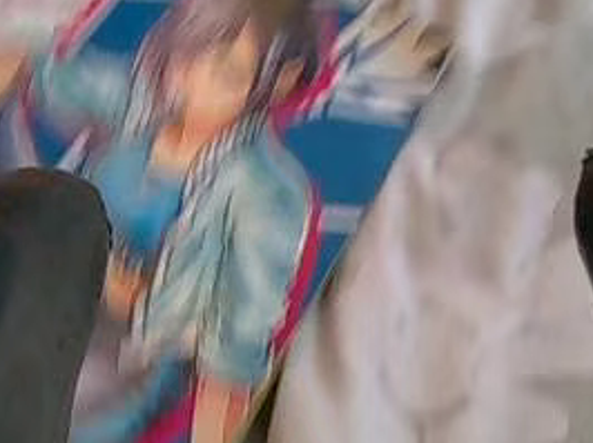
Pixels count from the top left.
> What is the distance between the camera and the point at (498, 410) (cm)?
22.2
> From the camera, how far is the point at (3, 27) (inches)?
10.1
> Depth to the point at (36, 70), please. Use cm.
25.1
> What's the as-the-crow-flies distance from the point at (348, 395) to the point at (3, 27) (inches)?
5.6
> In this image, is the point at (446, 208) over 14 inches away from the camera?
No.
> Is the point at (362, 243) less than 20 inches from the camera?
Yes.
